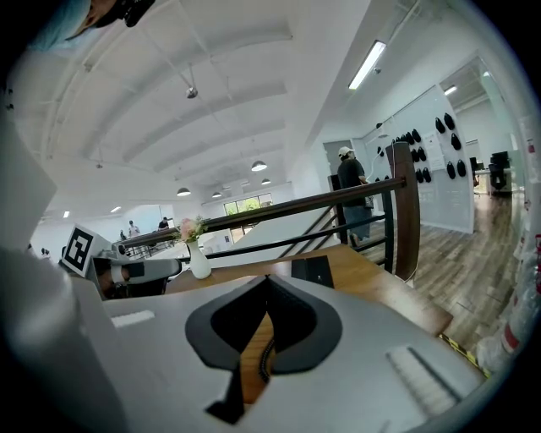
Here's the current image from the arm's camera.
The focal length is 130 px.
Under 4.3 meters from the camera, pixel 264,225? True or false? True
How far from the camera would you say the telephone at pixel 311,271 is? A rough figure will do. Approx. 0.4 meters
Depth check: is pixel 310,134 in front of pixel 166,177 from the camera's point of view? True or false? True
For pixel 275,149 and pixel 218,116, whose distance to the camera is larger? Pixel 275,149
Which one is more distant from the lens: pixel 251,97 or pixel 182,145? Pixel 182,145
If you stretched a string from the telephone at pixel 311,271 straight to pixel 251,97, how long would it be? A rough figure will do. Approx. 4.1 meters
